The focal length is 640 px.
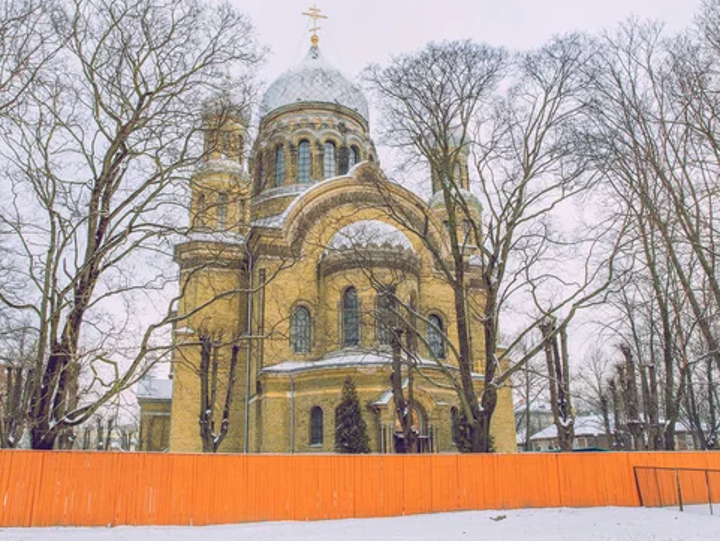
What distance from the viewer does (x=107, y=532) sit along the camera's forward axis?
33.4ft

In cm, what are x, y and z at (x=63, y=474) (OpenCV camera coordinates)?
(-505, 347, 1071)

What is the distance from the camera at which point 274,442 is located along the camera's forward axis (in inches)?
861

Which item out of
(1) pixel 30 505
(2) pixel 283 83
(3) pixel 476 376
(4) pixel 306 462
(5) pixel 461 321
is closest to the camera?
(1) pixel 30 505

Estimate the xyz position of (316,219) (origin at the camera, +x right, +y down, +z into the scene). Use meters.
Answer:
(-1.78, -2.08, 25.99)

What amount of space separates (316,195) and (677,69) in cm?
1467

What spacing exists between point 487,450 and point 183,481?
6576 mm

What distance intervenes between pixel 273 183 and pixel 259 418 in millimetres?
11897

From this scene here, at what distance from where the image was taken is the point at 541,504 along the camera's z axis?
1376 cm

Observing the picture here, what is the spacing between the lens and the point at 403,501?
12826 millimetres

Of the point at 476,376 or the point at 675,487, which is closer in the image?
the point at 675,487

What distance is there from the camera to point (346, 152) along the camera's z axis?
30693mm

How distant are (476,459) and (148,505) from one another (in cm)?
665

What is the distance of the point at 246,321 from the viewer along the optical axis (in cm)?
2489

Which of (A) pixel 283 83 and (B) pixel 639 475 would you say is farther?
(A) pixel 283 83

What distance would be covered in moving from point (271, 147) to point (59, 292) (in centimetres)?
2037

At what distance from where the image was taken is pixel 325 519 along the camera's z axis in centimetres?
1214

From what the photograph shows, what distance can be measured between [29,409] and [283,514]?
5032 mm

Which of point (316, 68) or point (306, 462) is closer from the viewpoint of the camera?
point (306, 462)

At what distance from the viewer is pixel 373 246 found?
22.5 meters

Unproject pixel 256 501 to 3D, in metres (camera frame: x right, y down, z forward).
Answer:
(-1.90, 4.22, 11.72)

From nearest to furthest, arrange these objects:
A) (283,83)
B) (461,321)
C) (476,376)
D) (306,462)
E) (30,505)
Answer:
(30,505)
(306,462)
(461,321)
(476,376)
(283,83)

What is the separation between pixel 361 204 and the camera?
24629 mm
